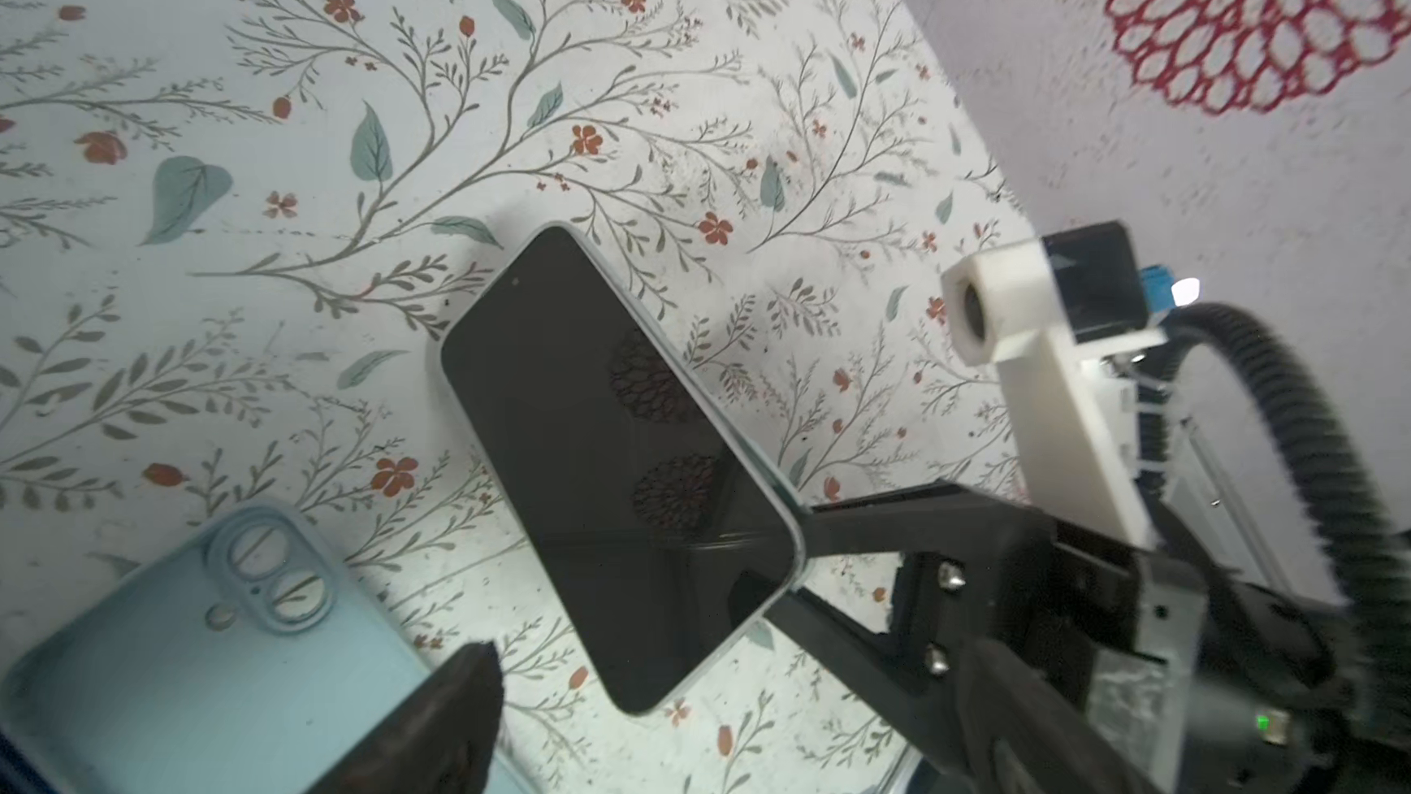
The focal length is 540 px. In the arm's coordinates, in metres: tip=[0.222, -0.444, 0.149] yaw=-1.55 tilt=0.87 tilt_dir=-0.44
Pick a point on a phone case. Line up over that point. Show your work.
Phone case: pixel (205, 692)
Spot straight below the gripper: (596, 617)
Gap right in the picture ≈ -0.102 m
Gap up in the picture ≈ -0.019 m
Picture right, in the arm's axes = (cos(yaw), sin(yaw)) = (cos(-1.55), sin(-1.55)) = (0.021, -1.000)
Picture up, in the arm's axes = (-sin(yaw), cos(yaw)) = (1.000, 0.021)
Move = gap right × picture right + gap up × picture up = -0.102 × (0.021, -1.000) + (-0.019) × (1.000, 0.021) = (-0.021, 0.102) m
Target = tip + move = (0.222, -0.444) + (-0.021, 0.102) = (0.201, -0.342) m
Distance to move = √((-0.021)² + 0.102²) = 0.104 m
Lined up before moving (within 0.02 m)? 0.104 ≥ 0.02, so no
